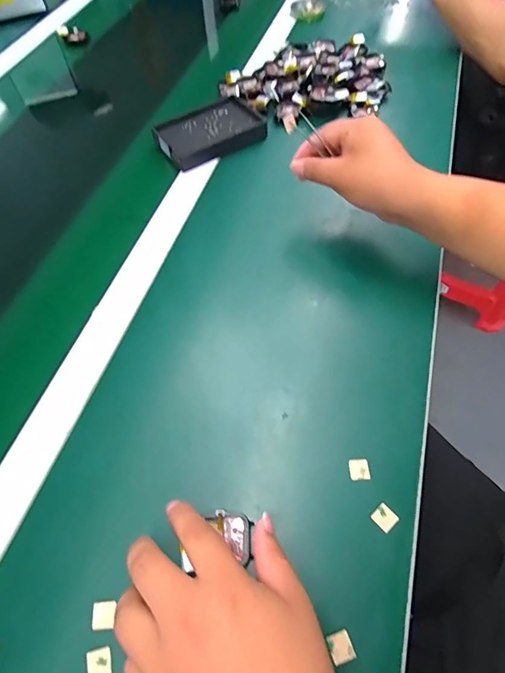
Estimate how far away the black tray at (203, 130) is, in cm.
57.9
